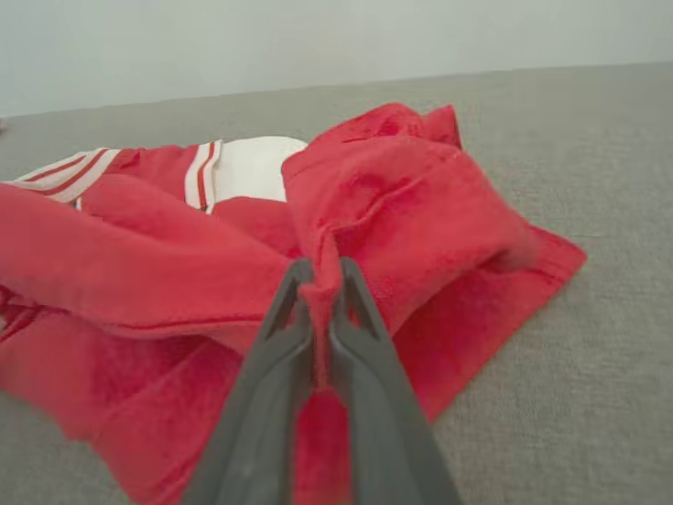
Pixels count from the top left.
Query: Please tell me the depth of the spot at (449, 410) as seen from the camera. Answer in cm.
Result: 14.8 centimeters
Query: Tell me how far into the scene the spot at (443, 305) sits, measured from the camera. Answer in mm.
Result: 170 millimeters
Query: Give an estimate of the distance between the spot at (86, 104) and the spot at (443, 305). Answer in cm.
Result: 71.0 centimeters
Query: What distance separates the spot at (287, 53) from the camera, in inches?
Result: 22.5 inches
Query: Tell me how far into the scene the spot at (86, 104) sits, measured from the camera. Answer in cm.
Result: 68.3 centimeters
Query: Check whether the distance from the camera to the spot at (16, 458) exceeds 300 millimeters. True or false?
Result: false
